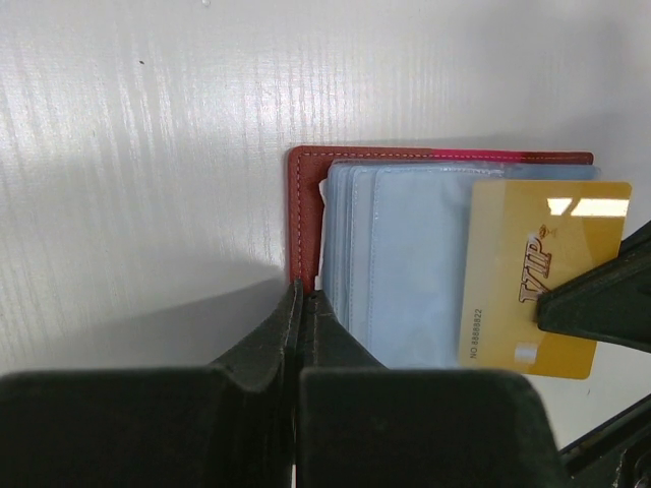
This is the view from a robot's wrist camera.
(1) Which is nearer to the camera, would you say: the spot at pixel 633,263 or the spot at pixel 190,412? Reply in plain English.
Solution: Measured from the camera, the closer of the spot at pixel 633,263 and the spot at pixel 190,412 is the spot at pixel 190,412.
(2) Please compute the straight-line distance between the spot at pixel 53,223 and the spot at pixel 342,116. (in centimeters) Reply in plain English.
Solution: The 3D distance between the spot at pixel 53,223 and the spot at pixel 342,116 comes to 10 centimetres.
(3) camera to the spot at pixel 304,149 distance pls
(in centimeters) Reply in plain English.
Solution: The spot at pixel 304,149 is at a depth of 14 centimetres.
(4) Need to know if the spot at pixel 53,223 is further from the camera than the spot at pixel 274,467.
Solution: Yes.
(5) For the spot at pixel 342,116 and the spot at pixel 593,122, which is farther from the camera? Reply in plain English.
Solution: Looking at the spot at pixel 342,116 and the spot at pixel 593,122, the one further back is the spot at pixel 593,122.
